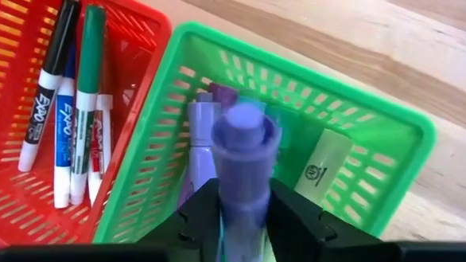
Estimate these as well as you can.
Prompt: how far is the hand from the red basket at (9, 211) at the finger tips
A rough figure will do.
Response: 16 cm

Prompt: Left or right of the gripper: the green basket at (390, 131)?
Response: right

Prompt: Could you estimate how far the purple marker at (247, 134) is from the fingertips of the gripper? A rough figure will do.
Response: 5 cm

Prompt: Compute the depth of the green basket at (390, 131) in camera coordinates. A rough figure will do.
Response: 10 cm

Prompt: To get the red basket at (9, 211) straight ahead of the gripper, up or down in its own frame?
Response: down

